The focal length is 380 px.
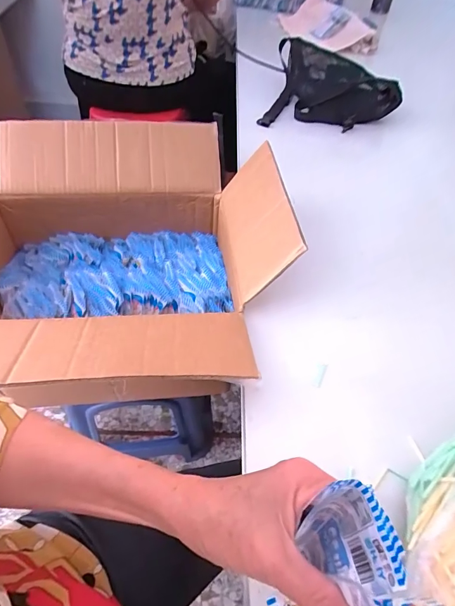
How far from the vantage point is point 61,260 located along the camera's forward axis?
2.313 ft

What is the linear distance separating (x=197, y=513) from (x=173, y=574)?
0.358 m

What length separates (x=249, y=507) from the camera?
223mm

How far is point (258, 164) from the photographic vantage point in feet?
1.896

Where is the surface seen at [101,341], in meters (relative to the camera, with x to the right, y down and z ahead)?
(-0.146, 0.044, 0.439)

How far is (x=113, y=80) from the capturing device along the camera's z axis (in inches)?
42.51

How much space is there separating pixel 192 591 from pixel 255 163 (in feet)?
2.028

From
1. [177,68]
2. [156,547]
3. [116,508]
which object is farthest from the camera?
[177,68]

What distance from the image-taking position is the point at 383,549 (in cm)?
18.8

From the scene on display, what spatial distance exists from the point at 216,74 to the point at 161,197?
28.77 inches

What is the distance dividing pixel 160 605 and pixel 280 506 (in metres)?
0.392

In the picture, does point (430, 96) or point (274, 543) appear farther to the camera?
point (430, 96)

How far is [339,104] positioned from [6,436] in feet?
2.936

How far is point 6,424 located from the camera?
11.36 inches

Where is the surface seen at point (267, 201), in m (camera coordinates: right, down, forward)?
(0.056, -0.143, 0.532)

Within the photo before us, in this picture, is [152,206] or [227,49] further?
[227,49]

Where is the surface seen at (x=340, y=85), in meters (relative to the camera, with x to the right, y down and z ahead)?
(0.247, -0.476, 0.825)

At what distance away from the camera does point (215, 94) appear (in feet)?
4.041

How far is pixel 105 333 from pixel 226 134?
1370 millimetres

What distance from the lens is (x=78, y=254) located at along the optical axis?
2.302ft

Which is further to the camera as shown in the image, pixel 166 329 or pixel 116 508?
pixel 166 329

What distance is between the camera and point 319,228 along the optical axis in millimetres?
766

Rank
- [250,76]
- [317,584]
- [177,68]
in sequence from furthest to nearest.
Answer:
1. [177,68]
2. [250,76]
3. [317,584]
